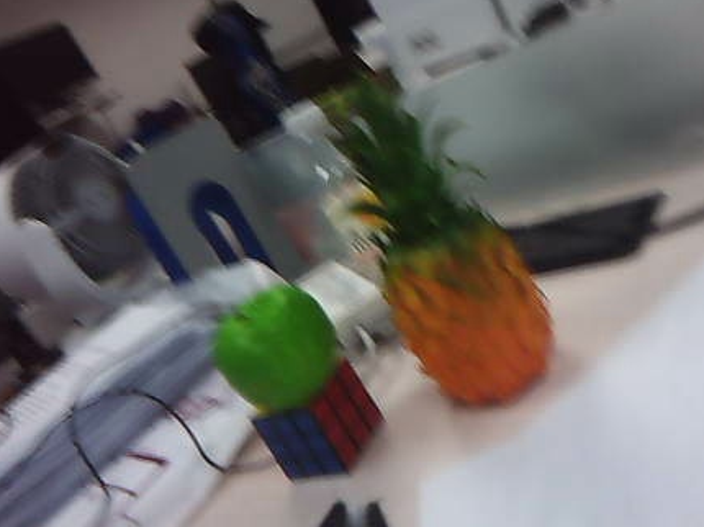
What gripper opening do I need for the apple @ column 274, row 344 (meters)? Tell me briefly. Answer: Around 0.076 m, I'd say.
